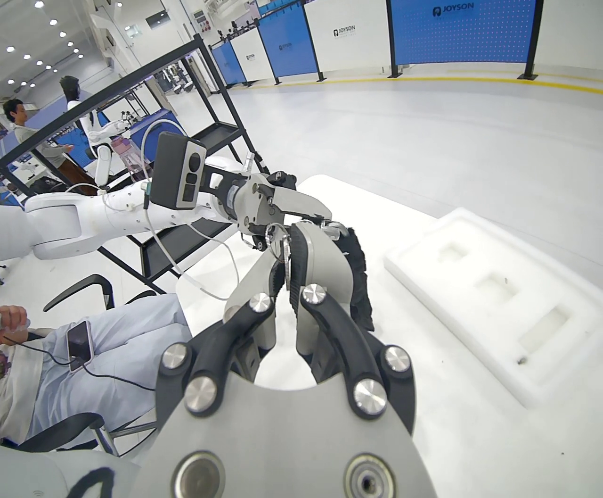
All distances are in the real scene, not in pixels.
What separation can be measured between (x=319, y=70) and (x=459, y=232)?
480.8 cm

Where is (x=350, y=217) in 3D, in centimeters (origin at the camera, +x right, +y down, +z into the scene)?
(15.2, -6.1, 60.6)

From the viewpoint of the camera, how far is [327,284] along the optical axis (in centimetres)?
9.7

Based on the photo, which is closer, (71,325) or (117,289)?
(71,325)

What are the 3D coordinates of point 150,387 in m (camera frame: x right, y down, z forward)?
(-0.392, 0.404, 0.588)

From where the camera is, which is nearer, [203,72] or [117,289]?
[117,289]

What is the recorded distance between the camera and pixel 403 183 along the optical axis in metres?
1.53

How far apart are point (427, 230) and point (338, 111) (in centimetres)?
282.5

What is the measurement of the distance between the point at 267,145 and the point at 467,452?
9.789 ft

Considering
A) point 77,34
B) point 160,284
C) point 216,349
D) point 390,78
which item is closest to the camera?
point 216,349

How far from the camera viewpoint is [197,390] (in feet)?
0.19

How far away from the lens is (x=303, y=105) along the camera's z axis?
11.039ft

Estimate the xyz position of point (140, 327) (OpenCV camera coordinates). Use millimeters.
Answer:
(-476, 271, 678)

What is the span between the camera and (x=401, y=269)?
421 mm

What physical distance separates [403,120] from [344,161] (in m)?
0.80

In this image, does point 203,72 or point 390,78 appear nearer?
point 390,78

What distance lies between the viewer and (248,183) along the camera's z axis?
0.899 ft

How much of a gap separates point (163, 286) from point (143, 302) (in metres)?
1.00

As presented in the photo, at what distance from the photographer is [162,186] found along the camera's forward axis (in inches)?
7.89

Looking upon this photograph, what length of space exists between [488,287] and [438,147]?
1.71m

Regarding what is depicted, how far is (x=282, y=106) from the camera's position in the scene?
3711 mm

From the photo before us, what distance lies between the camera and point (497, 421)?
10.60 inches

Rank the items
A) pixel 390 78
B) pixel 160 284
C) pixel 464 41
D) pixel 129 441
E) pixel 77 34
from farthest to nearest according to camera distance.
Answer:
pixel 77 34 > pixel 390 78 > pixel 464 41 > pixel 160 284 > pixel 129 441
